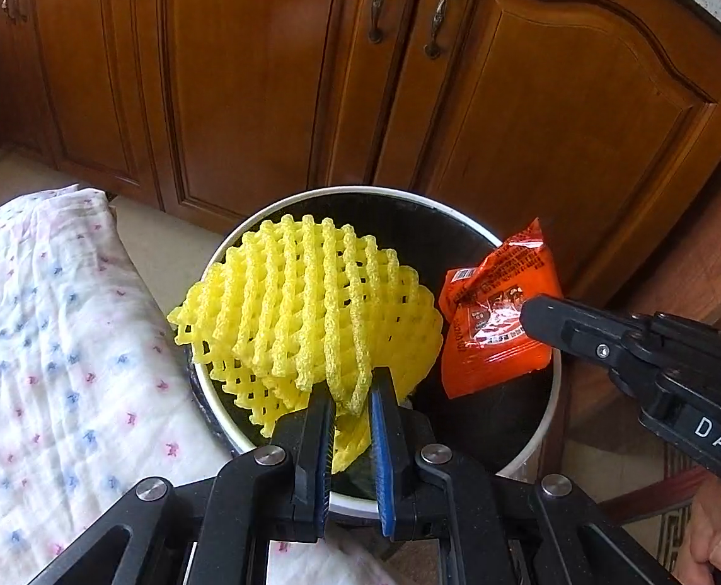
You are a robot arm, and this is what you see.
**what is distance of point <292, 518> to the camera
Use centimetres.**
Its depth is about 6.7 centimetres.

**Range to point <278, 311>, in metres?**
I'd estimate 0.126 metres.

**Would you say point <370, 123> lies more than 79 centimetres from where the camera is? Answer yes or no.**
no

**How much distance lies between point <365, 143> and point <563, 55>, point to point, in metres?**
Around 0.307 metres.

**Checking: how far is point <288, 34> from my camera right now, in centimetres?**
About 44.1 centimetres from the camera.

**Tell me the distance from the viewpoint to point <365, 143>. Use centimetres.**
Approximately 54.5 centimetres.

